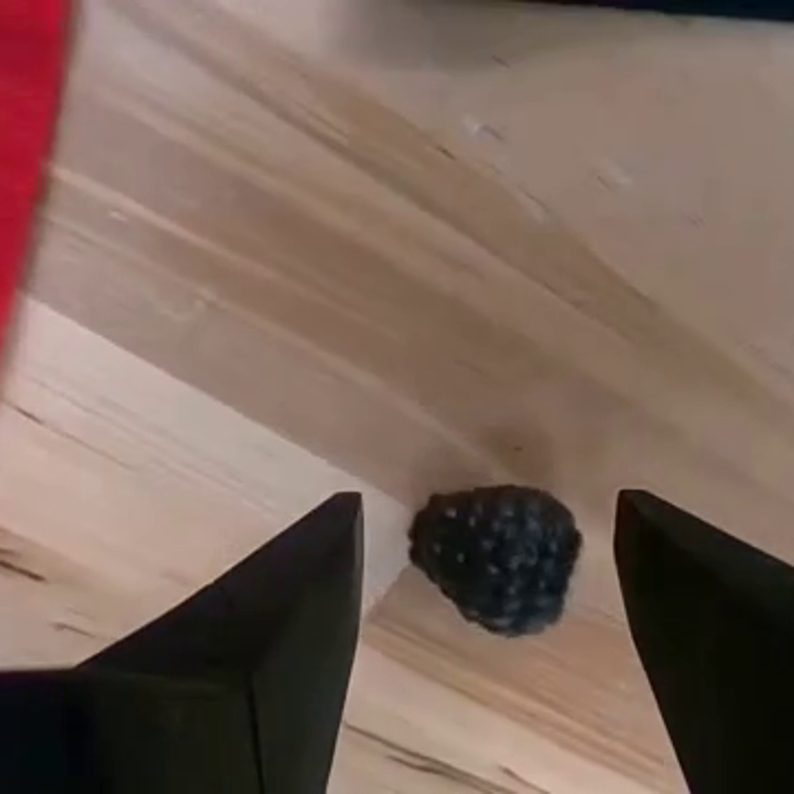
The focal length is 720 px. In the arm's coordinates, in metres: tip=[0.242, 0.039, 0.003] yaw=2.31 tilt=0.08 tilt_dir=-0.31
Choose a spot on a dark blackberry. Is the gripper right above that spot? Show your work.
Dark blackberry: pixel (497, 561)
Going straight down, the gripper lands at: (500, 498)
Gap right in the image: about 0.000 m
Gap up in the image: about -0.009 m
Image right, in the arm's axes = (cos(yaw), sin(yaw)) = (cos(2.31), sin(2.31)) = (-0.674, 0.739)
Image up, in the arm's axes = (-sin(yaw), cos(yaw)) = (-0.739, -0.674)
Move = gap right * image right + gap up * image up = 0.000 * (-0.674, 0.739) + (-0.009) * (-0.739, -0.674) = (0.007, 0.006) m
New position = tip + move = (0.242, 0.039) + (0.007, 0.006) = (0.249, 0.045) m
Distance to move = sqrt(0.007^2 + 0.006^2) = 0.009 m
Lined up (within 0.02 m)? 0.009 < 0.02, so yes
